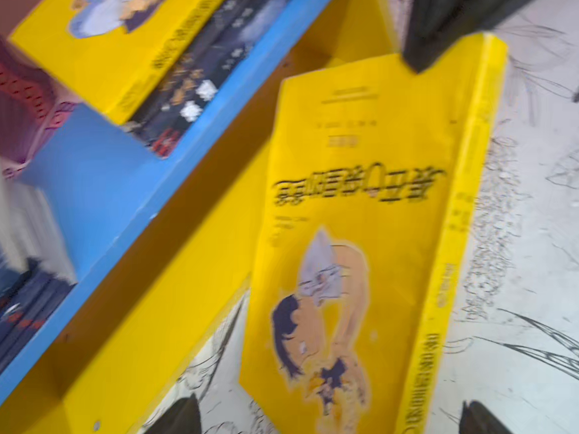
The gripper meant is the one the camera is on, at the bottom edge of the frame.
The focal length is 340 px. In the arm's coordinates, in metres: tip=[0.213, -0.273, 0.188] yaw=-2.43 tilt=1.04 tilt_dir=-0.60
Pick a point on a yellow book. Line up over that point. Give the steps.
Yellow book: at (380, 136)
Spot straight below the gripper: (385, 425)
Error right in the image ≈ 0.019 m
Error up in the image ≈ 0.117 m
Image right, in the arm's axes = (cos(yaw), sin(yaw)) = (cos(-2.43), sin(-2.43)) = (-0.757, -0.653)
Image up, in the arm's axes = (-sin(yaw), cos(yaw)) = (0.653, -0.757)
Move = error right · image right + error up · image up = 0.019 · (-0.757, -0.653) + 0.117 · (0.653, -0.757) = (0.062, -0.101) m
New position = tip + move = (0.213, -0.273) + (0.062, -0.101) = (0.275, -0.374) m
Length of the move = √(0.062² + (-0.101)²) = 0.119 m
Lined up already (within 0.02 m)? 0.119 ≥ 0.02, so no
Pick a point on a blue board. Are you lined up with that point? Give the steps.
Blue board: at (107, 184)
Spot straight below the gripper: (385, 425)
Error right in the image ≈ -0.194 m
Error up in the image ≈ 0.155 m
Image right, in the arm's axes = (cos(yaw), sin(yaw)) = (cos(-2.43), sin(-2.43)) = (-0.757, -0.653)
Image up, in the arm's axes = (-sin(yaw), cos(yaw)) = (0.653, -0.757)
Move = error right · image right + error up · image up = -0.194 · (-0.757, -0.653) + 0.155 · (0.653, -0.757) = (0.248, 0.009) m
New position = tip + move = (0.213, -0.273) + (0.248, 0.009) = (0.461, -0.264) m
Length of the move = √(0.248² + 0.009²) = 0.248 m
Lined up (within 0.02 m)? 0.248 ≥ 0.02, so no
